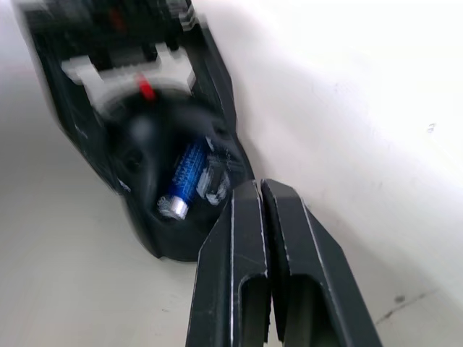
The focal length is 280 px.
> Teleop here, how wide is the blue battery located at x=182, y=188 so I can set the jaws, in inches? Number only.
0.4
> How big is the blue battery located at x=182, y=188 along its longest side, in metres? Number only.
0.038
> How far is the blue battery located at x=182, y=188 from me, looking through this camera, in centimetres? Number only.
12.5
